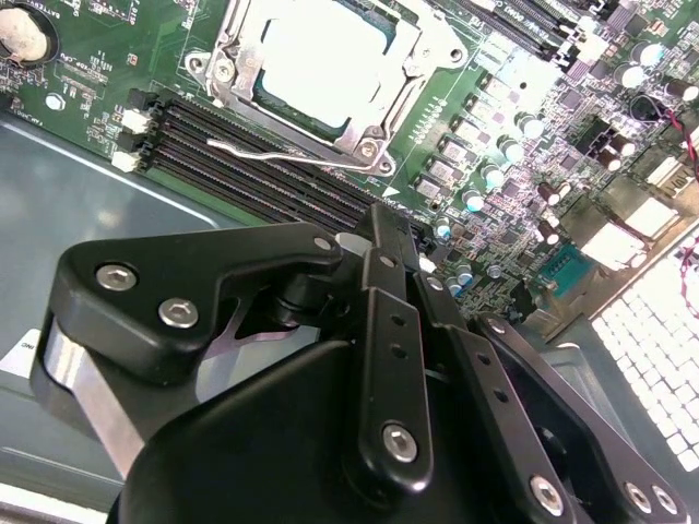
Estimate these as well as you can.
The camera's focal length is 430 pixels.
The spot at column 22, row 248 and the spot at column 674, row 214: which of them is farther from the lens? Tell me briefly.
Looks like the spot at column 674, row 214.

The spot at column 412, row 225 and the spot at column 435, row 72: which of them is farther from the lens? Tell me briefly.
Looks like the spot at column 412, row 225.

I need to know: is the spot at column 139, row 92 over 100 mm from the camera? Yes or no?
Yes

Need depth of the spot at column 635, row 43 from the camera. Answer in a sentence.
It's roughly 171 mm from the lens.

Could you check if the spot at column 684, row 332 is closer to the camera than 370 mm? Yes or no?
Yes

